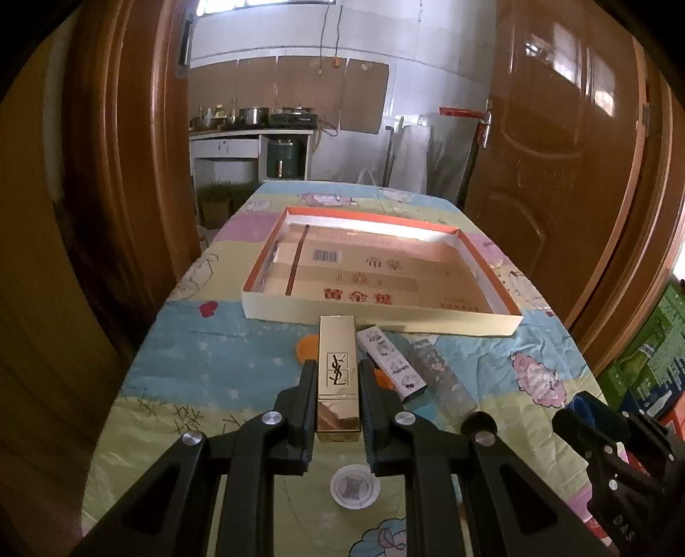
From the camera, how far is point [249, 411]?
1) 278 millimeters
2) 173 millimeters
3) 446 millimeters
2) 173 millimeters
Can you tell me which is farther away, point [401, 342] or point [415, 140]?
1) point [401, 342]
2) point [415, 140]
2) point [415, 140]
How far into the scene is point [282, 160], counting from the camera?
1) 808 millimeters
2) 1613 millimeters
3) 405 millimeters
2) 1613 millimeters
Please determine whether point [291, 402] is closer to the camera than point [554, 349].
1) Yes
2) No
1) Yes
